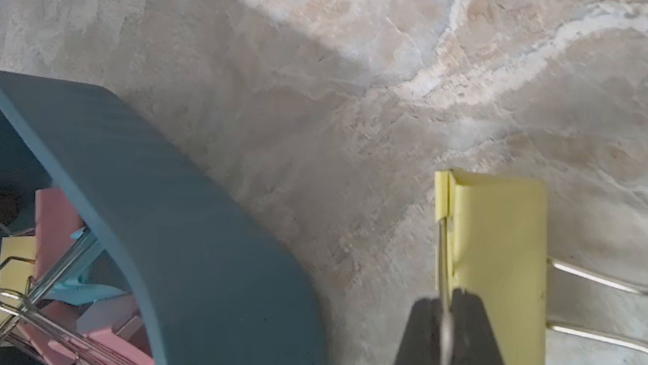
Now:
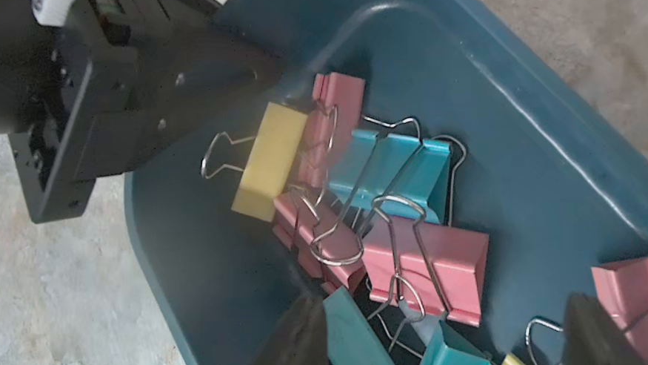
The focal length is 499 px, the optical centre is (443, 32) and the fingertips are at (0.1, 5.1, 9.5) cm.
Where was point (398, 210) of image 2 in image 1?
[103, 294]
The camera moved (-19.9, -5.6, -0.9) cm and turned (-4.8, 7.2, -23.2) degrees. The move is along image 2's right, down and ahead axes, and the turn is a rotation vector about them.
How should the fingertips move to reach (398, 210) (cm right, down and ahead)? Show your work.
Match in image 1: (103, 294)
Lens distortion: small
Without the rotation = (103, 294) rotated by (4.8, -7.2, 23.2) degrees = (-62, 92)
Shift in x = -62 - 398 = -460 px
Pixels from centre = -62 - 443 = -505 px
Depth = (focal length * move right - pixels from centre * move ahead) / shift = (499 * (-19.9) - (-505) * (-0.9)) / (-460) = (-9930.1 - 454.5) / (-460) = -10384.6 / (-460) = 22.6 cm
Right of the camera ~ -2.0 cm
Down from the camera ~ 7.5 cm
Offset = (right, down, depth) - fingertips = (-2.0, 7.5, 22.6) - (0.1, 5.1, 9.5) = (-2.1, 2.4, 13.1) cm
Would closing now pinch that exact spot? no
